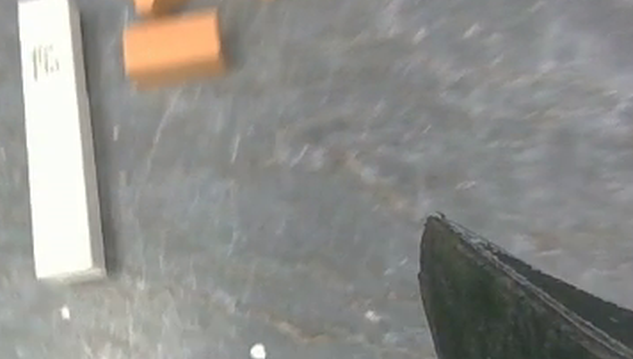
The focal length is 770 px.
From the point at 2,173, how far is the point at 232,313 (inches)? No need to be exact. ~6 inches
If I'm looking through this camera, how far away is the point at 232,313 (inches)? No need to be exact. ~15 inches
Work out how far the point at 2,173 is from the camera's viewpoint. Use inches. No need to be exact. ~16 inches
What is the distance between the camera and the point at 552,135 (inches)? No need to be exact. ~15 inches
What's the distance between the point at 552,135 and the point at 349,16 (inches)? No need to be exact. ~5 inches
Measure the point at 233,98 to the point at 477,219, straight line. Use inches. No need to be exact. ~5 inches
What distance is the point at 349,16 from the camera at (inches)? No need to be exact. ~16 inches
